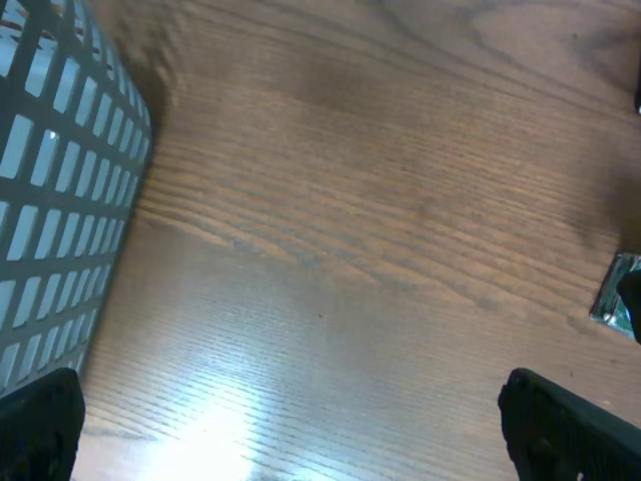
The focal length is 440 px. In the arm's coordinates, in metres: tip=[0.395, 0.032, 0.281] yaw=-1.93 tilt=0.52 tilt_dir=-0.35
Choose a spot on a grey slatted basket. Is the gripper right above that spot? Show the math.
Grey slatted basket: at (4, 194)
Spot straight below the gripper: (286, 301)
Gap right in the image ≈ -0.120 m
Gap up in the image ≈ 0.058 m
Image right, in the arm's axes = (cos(yaw), sin(yaw)) = (cos(-1.93), sin(-1.93)) = (-0.352, -0.936)
Image up, in the arm's axes = (-sin(yaw), cos(yaw)) = (0.936, -0.352)
Move = gap right × image right + gap up × image up = -0.120 × (-0.352, -0.936) + 0.058 × (0.936, -0.352) = (0.097, 0.092) m
Goal = tip + move = (0.395, 0.032) + (0.097, 0.092) = (0.492, 0.124) m
Length of the move = √(0.097² + 0.092²) = 0.134 m
Lined up (within 0.02 m)? 0.134 ≥ 0.02, so no
